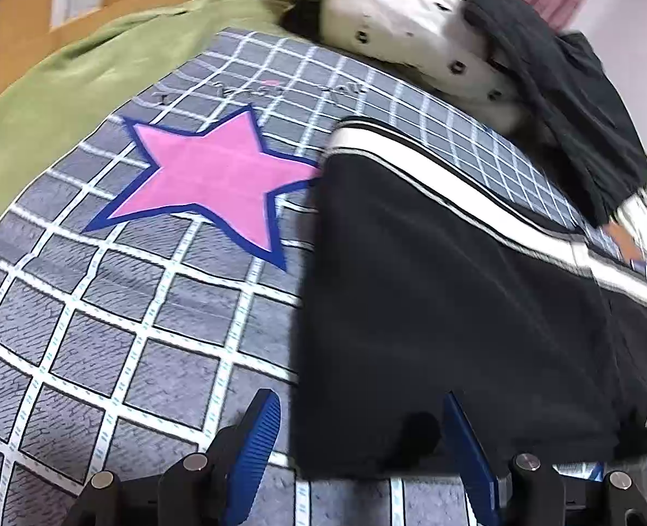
The checked bedcover located at (94, 340) sits 119 mm from the camera.
The spot at (436, 494) sits 118 mm from the camera.
The spot at (283, 61) sits 361 mm from the camera.
The spot at (465, 134) sits 416 mm from the camera.
The spot at (391, 361) sits 142 mm from the camera.
The spot at (592, 215) sits 446 mm from the camera.
